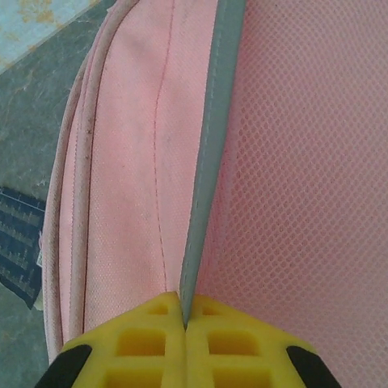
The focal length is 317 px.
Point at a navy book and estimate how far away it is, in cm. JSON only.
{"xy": [11, 243], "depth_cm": 46.0}
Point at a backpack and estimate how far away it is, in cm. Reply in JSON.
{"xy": [129, 162], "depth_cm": 15.7}
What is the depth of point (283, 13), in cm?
13.0
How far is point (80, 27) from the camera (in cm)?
43.9
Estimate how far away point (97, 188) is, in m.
0.159
